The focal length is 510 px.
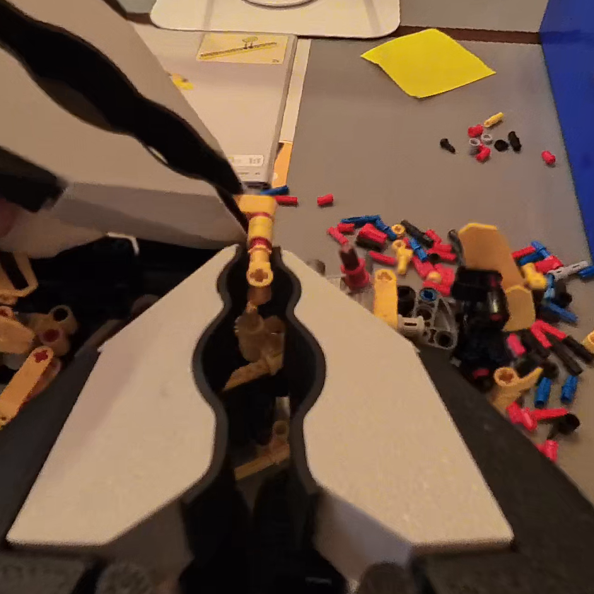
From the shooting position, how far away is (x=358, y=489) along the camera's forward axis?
7.0 centimetres

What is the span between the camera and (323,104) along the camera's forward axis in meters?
0.393

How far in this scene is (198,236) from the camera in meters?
0.145

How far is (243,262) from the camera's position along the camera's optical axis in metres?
0.126

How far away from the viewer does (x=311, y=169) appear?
0.349 m

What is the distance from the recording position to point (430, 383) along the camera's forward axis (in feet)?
0.294

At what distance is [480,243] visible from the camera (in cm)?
15.7

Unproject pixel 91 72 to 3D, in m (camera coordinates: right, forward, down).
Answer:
(-0.056, 0.135, -0.061)

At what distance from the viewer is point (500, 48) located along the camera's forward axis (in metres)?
0.442

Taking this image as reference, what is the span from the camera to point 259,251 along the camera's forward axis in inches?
5.57

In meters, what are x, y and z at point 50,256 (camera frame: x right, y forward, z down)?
(-0.079, 0.157, -0.013)
